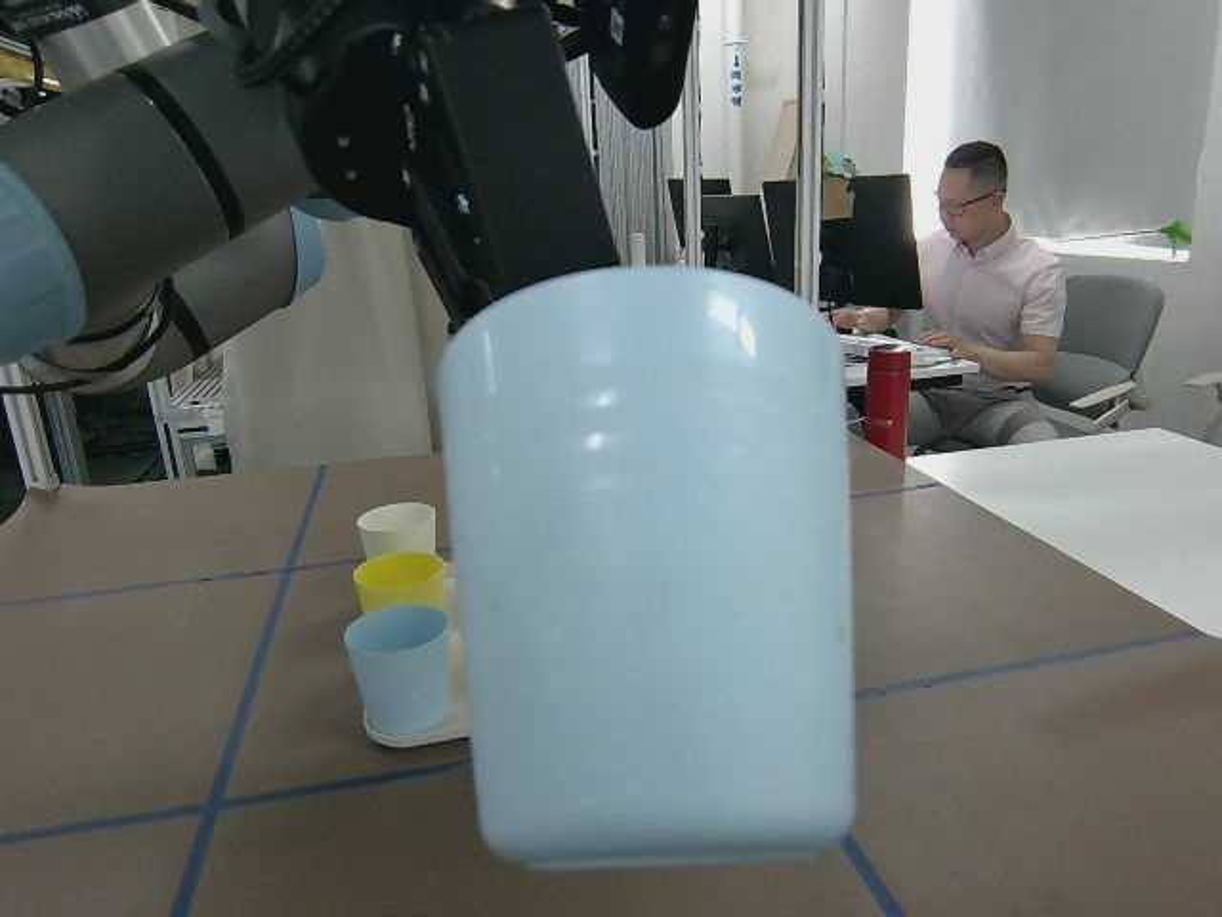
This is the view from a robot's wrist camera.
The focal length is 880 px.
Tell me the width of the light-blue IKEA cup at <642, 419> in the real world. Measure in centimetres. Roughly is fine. Something like 7 cm.
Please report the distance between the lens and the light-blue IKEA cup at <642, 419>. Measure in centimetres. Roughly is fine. It's roughly 15 cm from the lens.
